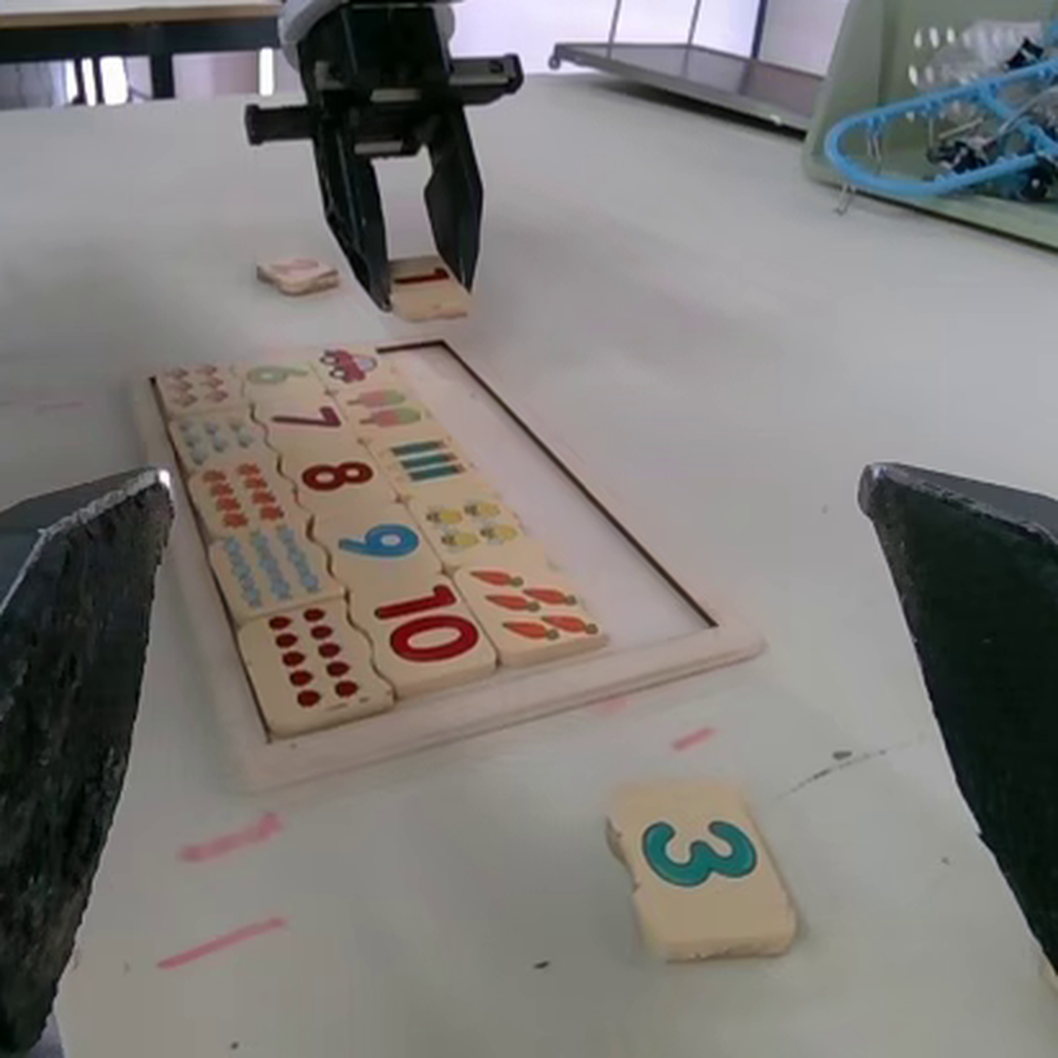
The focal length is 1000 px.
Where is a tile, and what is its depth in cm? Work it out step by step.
Location: (710, 892)
Endpoints: (668, 785), (730, 956)
Apparent size = sqrt((730 - 668)^2 + (956 - 785)^2) = 182 px
Physical size ≈ 3.5 cm
Distance = focal length * physical size / apparent size = 1000 * 3.5 / 182 = 19.2 cm
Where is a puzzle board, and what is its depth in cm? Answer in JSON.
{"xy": [468, 525], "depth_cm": 28.1}
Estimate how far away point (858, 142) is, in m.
0.586
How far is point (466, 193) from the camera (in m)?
0.366
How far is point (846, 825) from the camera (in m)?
0.197
